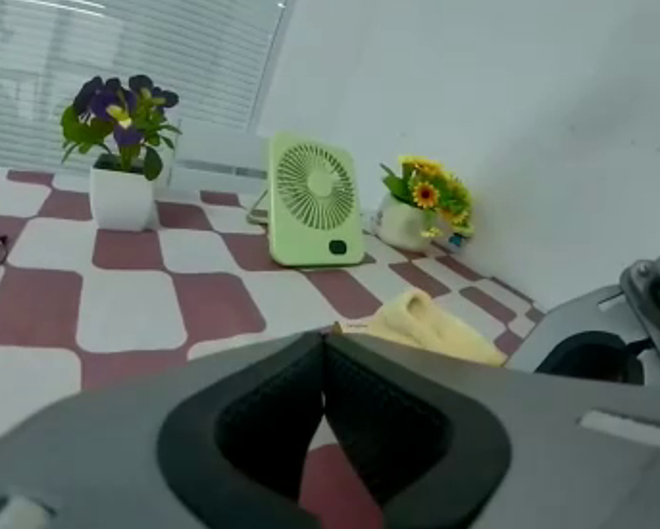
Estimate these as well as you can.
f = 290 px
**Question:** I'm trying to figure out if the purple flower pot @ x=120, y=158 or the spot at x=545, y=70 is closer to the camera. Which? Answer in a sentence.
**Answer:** Of the purple flower pot @ x=120, y=158 and the spot at x=545, y=70, nearest the camera position is the purple flower pot @ x=120, y=158.

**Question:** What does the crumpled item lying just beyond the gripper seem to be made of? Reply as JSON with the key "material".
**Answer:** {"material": "fabric"}

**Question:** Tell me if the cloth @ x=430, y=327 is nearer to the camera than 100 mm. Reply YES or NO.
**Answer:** NO.

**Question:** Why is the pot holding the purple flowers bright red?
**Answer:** The pot holding the purple flowers is white, not red.

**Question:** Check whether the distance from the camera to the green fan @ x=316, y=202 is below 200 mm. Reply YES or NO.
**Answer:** NO.

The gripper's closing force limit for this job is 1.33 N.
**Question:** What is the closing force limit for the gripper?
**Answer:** 1.33 N

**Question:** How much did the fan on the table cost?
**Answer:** I can't tell the fan's price from a photo.

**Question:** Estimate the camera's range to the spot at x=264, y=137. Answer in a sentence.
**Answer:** Measured from the camera, the spot at x=264, y=137 is 782 mm away.

